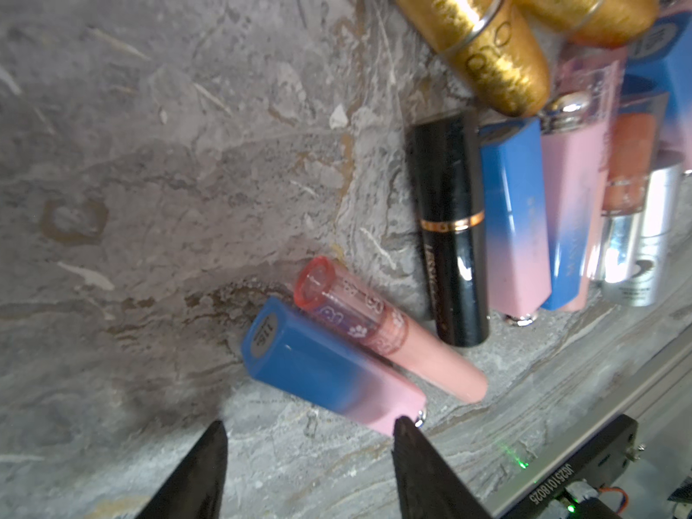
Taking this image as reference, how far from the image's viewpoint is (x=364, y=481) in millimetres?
144

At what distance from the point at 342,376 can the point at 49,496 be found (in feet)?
0.309

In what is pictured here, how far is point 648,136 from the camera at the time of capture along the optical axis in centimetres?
13.3

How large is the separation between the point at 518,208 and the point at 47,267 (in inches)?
5.42

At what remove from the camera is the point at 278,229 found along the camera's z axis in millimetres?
87

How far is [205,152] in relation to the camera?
0.236 feet

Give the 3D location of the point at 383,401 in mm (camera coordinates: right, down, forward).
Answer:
(13, 47, 105)

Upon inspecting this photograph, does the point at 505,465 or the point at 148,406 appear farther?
the point at 505,465

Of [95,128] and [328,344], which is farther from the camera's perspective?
[328,344]

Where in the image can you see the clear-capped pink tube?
[389, 341]

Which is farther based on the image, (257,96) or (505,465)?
(505,465)

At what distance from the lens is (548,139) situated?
116 millimetres

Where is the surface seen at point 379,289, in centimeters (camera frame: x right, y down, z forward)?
(1.2, 1.1, 11.4)

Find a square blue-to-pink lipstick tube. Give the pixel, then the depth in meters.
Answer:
[330,378], 0.091 meters

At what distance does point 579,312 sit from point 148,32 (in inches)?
9.45

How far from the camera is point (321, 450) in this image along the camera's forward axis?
124mm

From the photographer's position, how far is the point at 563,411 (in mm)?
230

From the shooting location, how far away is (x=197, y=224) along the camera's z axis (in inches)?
2.97

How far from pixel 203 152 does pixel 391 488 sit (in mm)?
176
